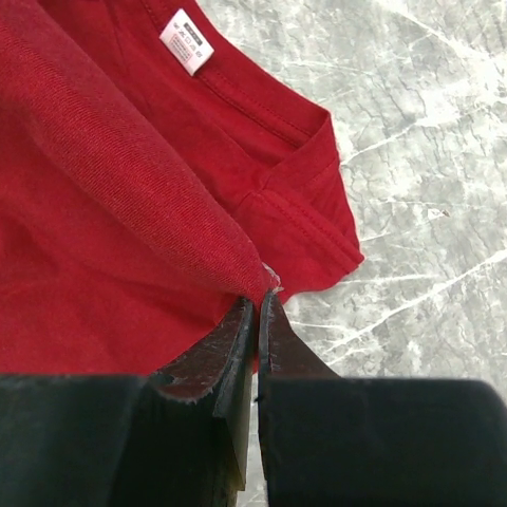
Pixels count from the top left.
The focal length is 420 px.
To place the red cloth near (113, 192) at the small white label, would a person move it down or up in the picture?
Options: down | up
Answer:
up
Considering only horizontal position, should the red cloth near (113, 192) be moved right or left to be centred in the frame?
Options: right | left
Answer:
right
